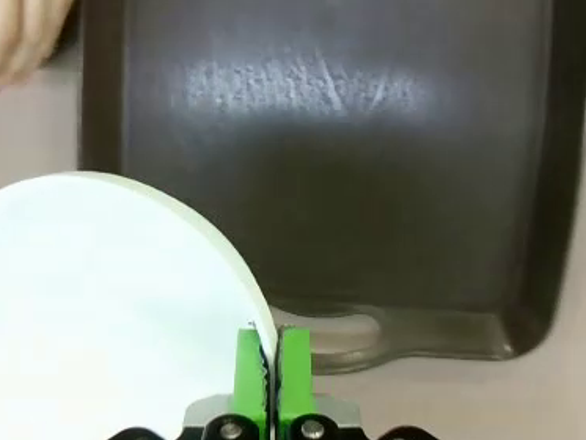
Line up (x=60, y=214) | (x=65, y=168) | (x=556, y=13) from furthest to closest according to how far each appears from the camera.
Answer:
1. (x=65, y=168)
2. (x=556, y=13)
3. (x=60, y=214)

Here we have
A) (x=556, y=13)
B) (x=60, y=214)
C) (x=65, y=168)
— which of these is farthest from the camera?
(x=65, y=168)

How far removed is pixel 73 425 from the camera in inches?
7.13

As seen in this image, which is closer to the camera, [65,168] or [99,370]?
[99,370]

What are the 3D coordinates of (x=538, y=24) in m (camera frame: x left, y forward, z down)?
(-0.141, 0.293, -0.111)

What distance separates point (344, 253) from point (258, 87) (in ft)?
0.363

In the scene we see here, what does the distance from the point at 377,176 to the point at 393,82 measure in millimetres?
55

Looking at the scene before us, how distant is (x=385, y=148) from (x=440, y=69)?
0.181 ft

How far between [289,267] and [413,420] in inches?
5.43

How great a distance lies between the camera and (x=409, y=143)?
31.9 cm

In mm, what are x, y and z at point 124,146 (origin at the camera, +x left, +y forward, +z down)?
(103, 339, -45)

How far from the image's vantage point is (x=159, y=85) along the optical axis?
0.327m

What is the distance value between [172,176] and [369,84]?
13.0 cm

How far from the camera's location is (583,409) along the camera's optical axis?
0.349m

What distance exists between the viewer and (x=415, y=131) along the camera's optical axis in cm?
31.7

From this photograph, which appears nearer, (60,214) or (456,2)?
(60,214)

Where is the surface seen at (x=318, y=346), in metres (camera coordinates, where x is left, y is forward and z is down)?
(-0.016, 0.341, 0.077)

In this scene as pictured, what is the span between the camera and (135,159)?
0.341 metres

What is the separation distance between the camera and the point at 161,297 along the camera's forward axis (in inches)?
6.47

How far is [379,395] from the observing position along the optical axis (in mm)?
364

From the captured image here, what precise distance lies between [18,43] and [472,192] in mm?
267

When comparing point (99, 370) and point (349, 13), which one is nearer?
point (99, 370)

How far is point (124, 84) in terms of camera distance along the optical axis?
329 mm
